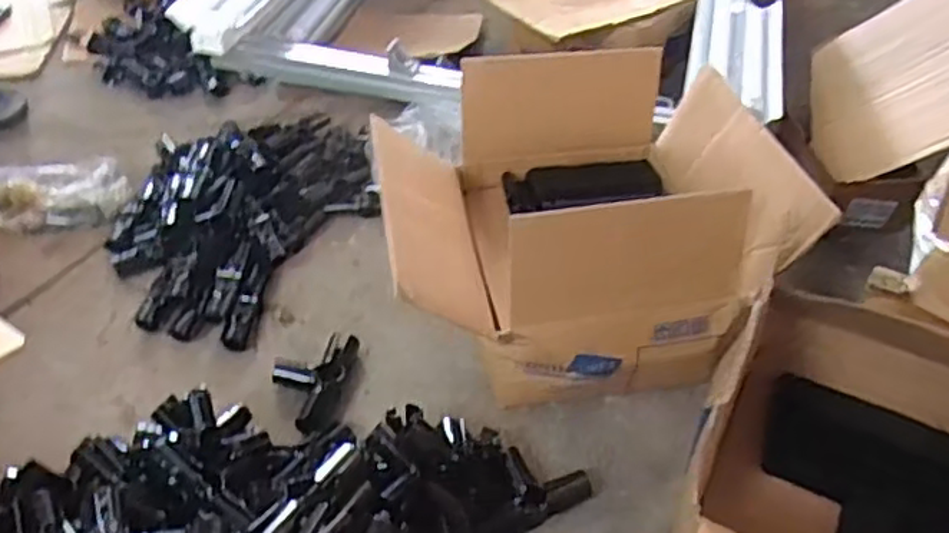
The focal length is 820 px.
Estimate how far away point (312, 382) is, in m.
0.944
